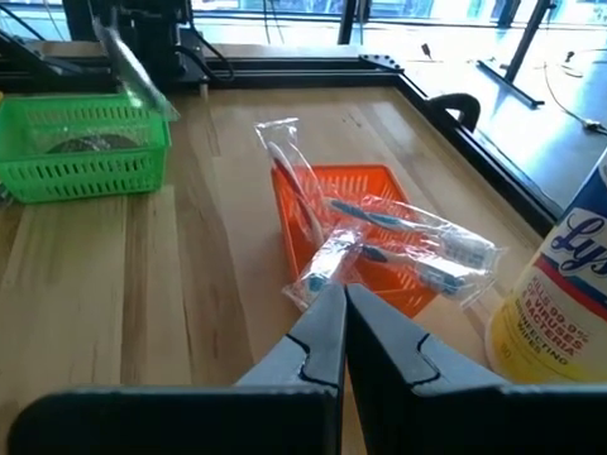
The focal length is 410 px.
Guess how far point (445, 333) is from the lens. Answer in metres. It's about 0.33 metres away.
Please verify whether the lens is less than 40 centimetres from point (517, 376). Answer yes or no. yes
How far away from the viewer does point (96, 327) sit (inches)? Its depth is about 12 inches.
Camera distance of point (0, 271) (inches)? 13 inches or so.
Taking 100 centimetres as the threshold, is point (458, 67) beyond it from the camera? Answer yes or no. yes
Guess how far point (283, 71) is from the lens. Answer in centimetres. 63 centimetres.
